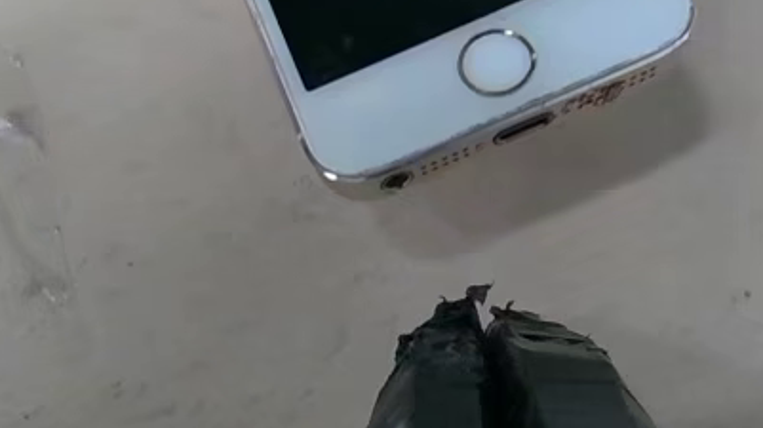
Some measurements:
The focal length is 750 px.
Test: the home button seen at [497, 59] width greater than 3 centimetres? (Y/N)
N

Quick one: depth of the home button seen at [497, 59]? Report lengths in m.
It's roughly 0.106 metres from the lens.

